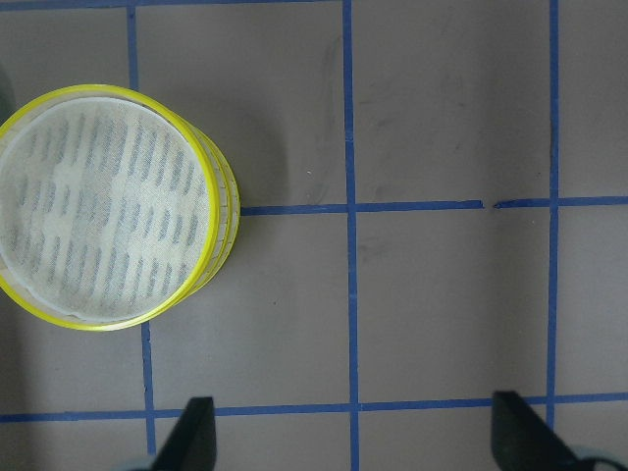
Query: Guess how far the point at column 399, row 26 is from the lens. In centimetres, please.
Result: About 50.8 cm.
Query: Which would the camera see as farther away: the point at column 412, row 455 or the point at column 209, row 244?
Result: The point at column 412, row 455.
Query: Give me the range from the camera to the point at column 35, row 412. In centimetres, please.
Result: About 53.5 cm.
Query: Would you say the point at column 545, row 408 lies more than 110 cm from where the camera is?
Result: No.
